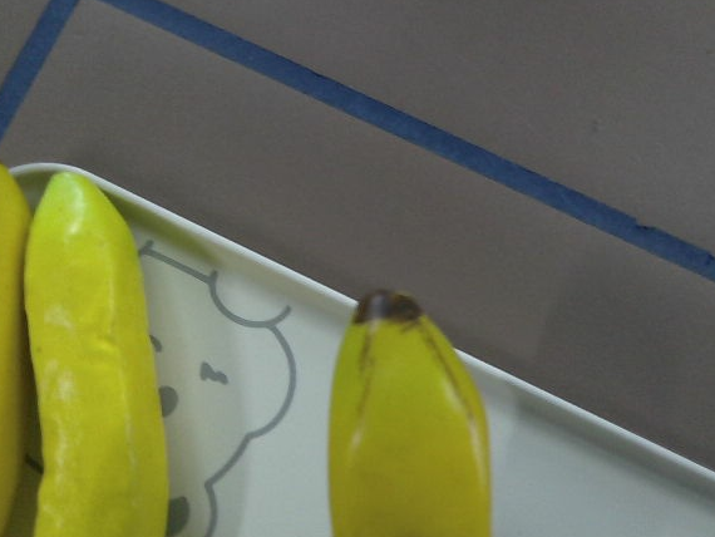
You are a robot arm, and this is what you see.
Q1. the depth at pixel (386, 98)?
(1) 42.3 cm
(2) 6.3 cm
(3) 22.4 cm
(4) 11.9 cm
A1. 3

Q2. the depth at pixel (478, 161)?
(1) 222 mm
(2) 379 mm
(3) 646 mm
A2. 1

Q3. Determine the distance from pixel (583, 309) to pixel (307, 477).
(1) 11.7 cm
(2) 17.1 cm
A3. 1

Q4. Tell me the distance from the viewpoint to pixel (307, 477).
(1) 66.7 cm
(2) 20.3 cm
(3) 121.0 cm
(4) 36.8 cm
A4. 2

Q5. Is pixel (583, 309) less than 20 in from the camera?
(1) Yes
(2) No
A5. 1

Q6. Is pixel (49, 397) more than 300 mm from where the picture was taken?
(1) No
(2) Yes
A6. 1

